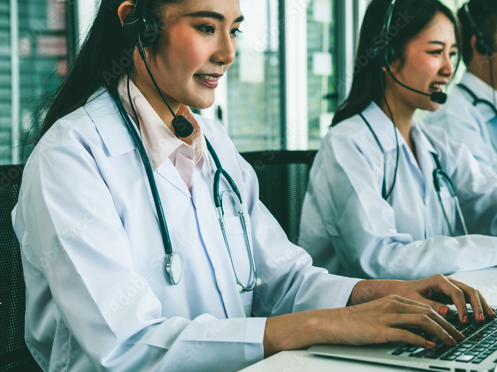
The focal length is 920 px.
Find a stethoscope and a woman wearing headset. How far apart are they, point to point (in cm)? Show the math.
Stethoscope: at (218, 204), depth ≈ 119.9 cm
Woman wearing headset: at (409, 164), depth ≈ 155.7 cm
Gap across the image ≈ 28.4 cm
Depth gap = 155.7 - 119.9 = 35.8 cm
Distance = sqrt(gap across the image^2 + depth gap^2) = sqrt(28.4^2 + 35.8^2) = 45.7 cm
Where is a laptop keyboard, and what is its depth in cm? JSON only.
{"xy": [472, 341], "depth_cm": 99.4}
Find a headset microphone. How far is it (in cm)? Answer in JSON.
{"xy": [389, 53], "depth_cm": 158.8}
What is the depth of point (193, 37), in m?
1.15
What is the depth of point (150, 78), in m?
1.18
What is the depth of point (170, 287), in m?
1.11
